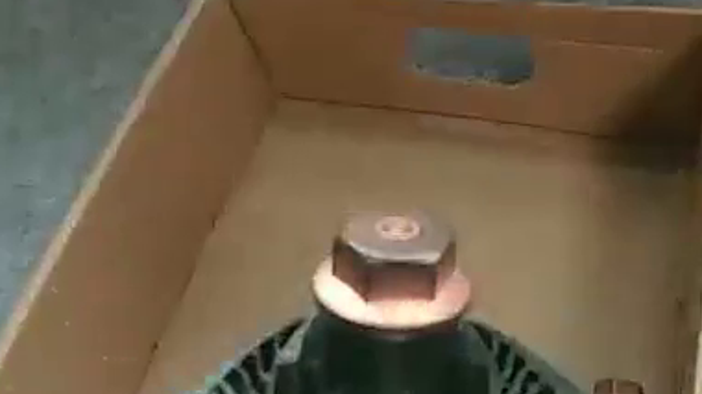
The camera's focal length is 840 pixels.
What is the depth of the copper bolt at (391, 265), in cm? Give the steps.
Real span ≈ 1.6 cm
Endpoints: (391, 213), (391, 332)
Span in pixels = 332 - 213 = 119 px
Depth = focal length * real span / span in pixels = 840 * 1.6 / 119 = 11.3 cm
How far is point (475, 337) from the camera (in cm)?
11.7
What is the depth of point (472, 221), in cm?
32.8
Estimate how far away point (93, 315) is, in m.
0.28
